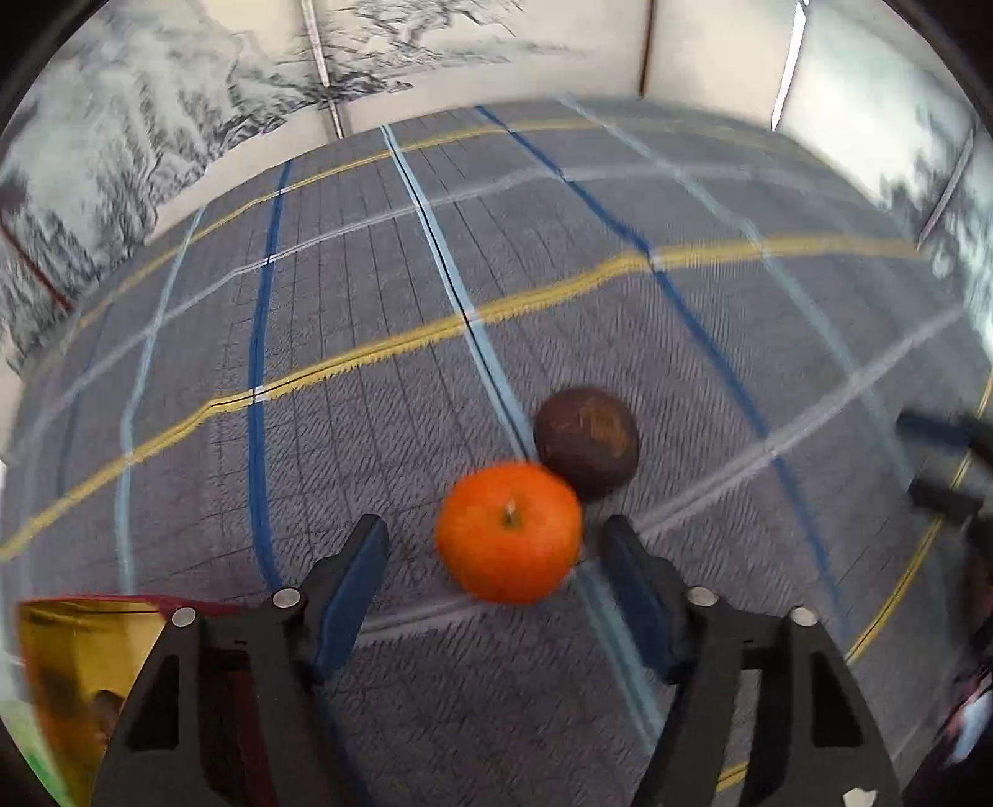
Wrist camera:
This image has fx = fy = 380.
What translation vector, in centimetres, points from the camera to the orange tangerine? Axes: x right, y down, z forward.
Answer: (0.4, 2.7, 9.2)
